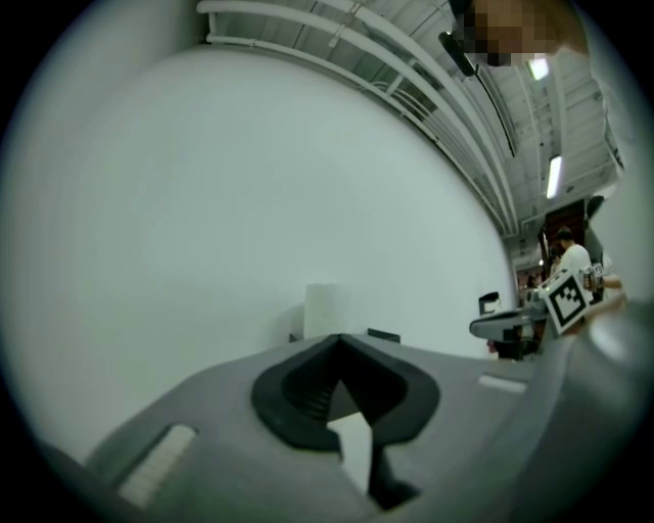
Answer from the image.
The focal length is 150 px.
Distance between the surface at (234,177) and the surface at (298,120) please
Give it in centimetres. 35.3
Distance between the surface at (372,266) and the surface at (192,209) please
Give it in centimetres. 44.3
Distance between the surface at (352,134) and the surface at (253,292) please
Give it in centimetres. 69.9
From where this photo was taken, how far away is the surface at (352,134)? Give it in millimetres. 549
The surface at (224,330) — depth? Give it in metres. 0.223
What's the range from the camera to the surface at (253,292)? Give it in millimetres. 264
